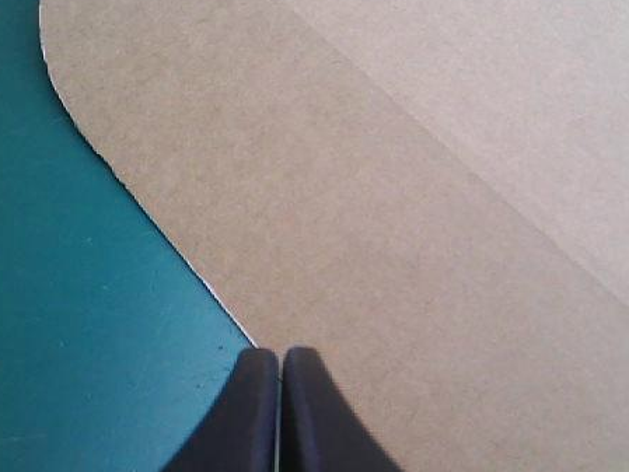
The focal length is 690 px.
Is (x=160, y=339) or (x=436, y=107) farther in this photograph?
(x=436, y=107)

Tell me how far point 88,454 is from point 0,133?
0.462 feet

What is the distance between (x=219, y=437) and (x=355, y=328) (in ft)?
0.55

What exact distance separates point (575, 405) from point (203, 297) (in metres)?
0.14

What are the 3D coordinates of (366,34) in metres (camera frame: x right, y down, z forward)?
(0.024, -0.093, 0.318)

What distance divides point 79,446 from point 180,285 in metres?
0.07

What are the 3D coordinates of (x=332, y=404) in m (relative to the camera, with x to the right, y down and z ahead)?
(0.002, 0.024, 0.099)

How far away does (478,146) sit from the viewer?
29.3 cm

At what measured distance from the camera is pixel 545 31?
0.33m

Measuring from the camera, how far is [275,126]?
0.958 ft

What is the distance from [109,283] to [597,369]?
179 mm

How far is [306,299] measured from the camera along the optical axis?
25.8cm

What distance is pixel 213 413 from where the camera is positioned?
9.5 cm

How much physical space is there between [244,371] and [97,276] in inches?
6.60

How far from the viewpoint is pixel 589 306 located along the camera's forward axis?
26.4 centimetres

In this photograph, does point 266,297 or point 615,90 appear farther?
point 615,90

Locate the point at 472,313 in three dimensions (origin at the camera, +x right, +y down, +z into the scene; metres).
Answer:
(0.058, 0.028, 0.260)

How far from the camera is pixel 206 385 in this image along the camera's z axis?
24.3cm

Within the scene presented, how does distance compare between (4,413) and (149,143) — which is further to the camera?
(149,143)

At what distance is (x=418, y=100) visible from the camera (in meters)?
0.30

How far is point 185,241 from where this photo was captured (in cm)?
26.6
